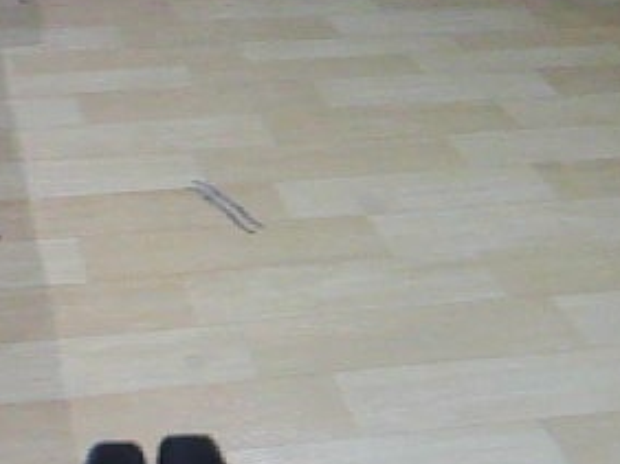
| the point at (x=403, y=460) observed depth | 1.41 meters |
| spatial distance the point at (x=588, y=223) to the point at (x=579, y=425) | 0.52 meters |
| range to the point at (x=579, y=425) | 1.51 meters |
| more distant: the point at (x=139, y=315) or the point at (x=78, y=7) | the point at (x=78, y=7) |
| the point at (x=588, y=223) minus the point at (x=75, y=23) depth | -0.48 meters |
